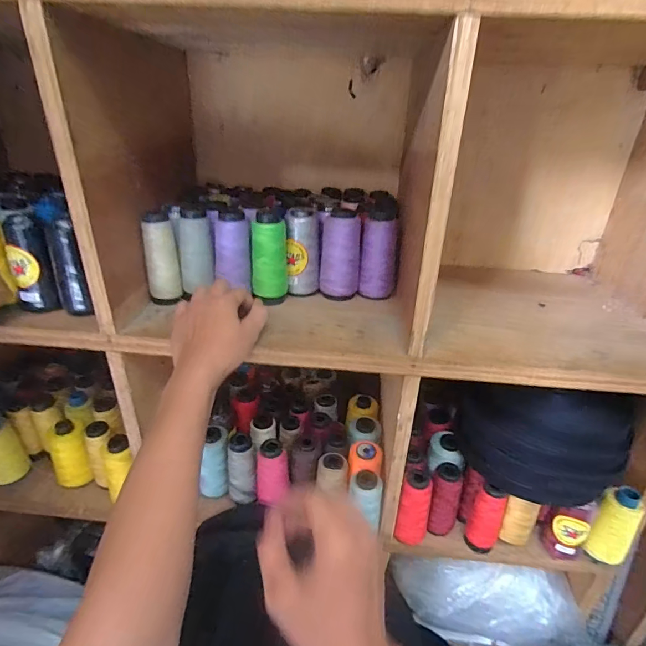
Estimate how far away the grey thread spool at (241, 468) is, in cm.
60.2
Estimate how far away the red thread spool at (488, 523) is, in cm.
55.7
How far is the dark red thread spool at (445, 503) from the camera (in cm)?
57.5
